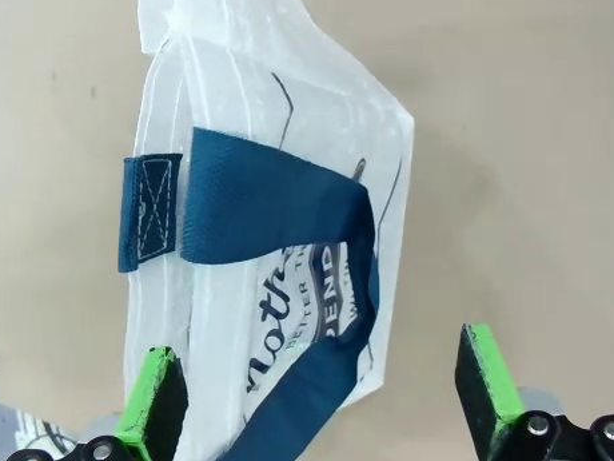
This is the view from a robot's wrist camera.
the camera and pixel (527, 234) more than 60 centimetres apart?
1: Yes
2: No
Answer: 2
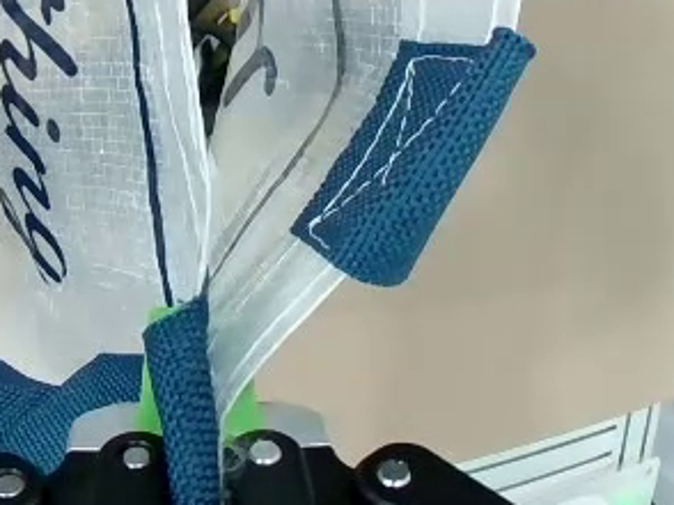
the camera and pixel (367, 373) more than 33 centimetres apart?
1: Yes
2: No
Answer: 1
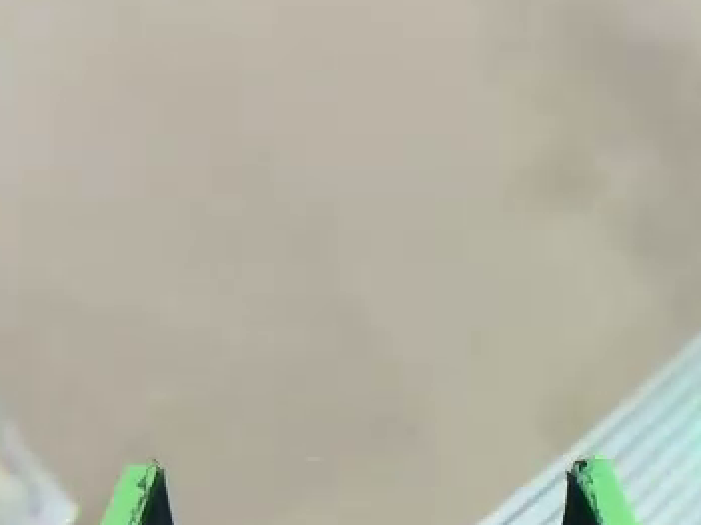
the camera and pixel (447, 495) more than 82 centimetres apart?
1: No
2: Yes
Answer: 1
